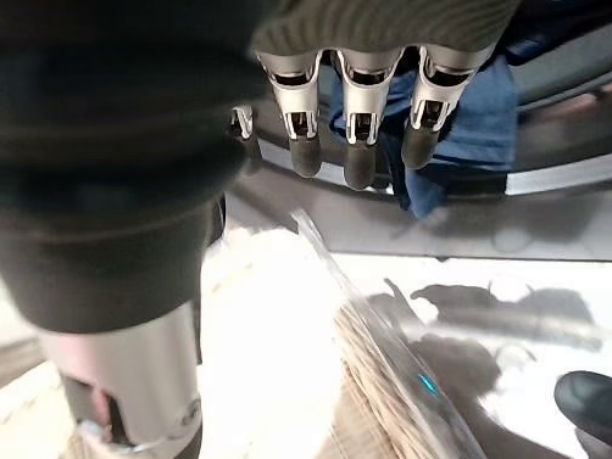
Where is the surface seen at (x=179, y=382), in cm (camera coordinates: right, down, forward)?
(-2.6, 3.2, 7.7)

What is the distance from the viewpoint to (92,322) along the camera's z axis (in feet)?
0.208

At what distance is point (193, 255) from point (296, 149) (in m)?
0.124

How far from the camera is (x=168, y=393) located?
0.075m

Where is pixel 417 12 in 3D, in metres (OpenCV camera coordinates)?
(0.021, -0.041, 0.078)

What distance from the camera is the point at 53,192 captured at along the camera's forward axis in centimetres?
5.2

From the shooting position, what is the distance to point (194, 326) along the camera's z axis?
8.0cm

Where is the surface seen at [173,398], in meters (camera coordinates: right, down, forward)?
(-0.027, 0.035, 0.076)

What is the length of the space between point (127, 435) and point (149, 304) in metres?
0.030

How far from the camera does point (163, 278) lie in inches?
2.58

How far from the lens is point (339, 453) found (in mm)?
253

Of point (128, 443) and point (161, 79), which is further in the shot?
point (128, 443)

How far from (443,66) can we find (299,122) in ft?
0.237

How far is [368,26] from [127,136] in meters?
0.053

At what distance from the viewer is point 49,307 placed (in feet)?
0.201

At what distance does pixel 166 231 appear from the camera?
6.3cm

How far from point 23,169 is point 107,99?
15mm

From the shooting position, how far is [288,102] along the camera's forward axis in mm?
162

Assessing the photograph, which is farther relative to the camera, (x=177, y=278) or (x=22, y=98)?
(x=177, y=278)

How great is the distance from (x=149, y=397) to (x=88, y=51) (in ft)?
0.194
